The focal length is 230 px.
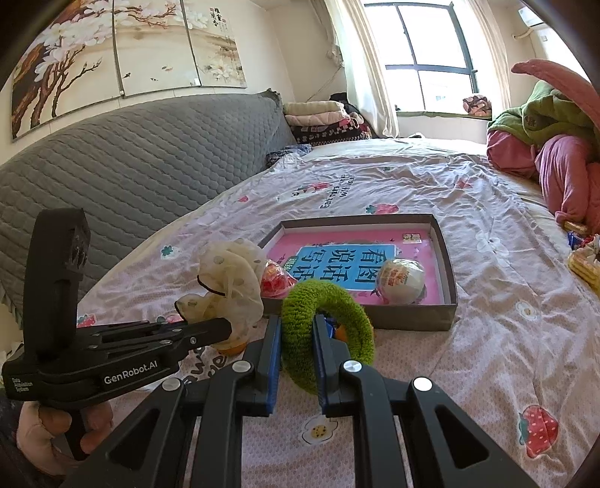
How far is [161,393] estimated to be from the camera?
0.06 m

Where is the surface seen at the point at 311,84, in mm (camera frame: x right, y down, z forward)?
(163, -2151, 2169)

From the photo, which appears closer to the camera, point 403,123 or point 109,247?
point 109,247

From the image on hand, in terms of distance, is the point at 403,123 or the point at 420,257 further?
the point at 403,123

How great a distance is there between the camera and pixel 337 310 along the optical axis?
137 mm

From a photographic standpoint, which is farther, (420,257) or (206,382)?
(420,257)

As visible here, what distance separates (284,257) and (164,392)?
0.35 metres

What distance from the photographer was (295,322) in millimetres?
113

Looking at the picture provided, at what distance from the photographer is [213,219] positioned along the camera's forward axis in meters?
0.65

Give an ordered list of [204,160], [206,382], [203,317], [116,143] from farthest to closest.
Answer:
[204,160] > [116,143] > [203,317] > [206,382]

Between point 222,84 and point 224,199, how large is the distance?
1.19 m

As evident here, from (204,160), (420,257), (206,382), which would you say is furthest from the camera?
(204,160)

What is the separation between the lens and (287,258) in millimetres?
401

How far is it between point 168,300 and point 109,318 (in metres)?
0.15

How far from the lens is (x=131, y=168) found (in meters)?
0.62

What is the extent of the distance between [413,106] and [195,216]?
3229 millimetres

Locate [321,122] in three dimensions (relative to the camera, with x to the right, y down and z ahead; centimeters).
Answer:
(20.0, -117.2, 165.7)

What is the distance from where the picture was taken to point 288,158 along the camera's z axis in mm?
1055

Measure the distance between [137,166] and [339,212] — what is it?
739 mm

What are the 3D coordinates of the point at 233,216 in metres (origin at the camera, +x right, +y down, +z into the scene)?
(-0.182, -0.133, 0.628)

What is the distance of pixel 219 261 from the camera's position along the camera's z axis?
6.74 inches

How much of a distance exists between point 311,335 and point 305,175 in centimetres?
79.7

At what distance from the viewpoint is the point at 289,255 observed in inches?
16.04
